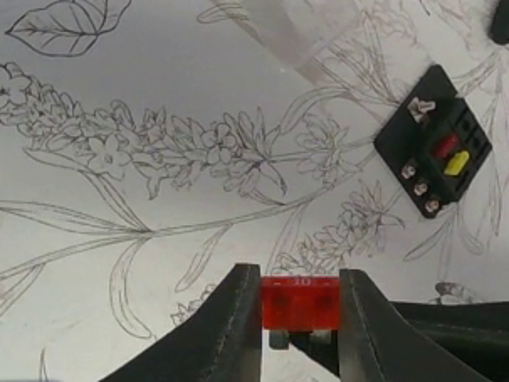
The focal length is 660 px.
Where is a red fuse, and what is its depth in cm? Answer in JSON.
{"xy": [298, 303], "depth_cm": 15.0}
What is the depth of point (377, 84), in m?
0.424
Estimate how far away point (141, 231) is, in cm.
32.3
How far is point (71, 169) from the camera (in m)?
0.303
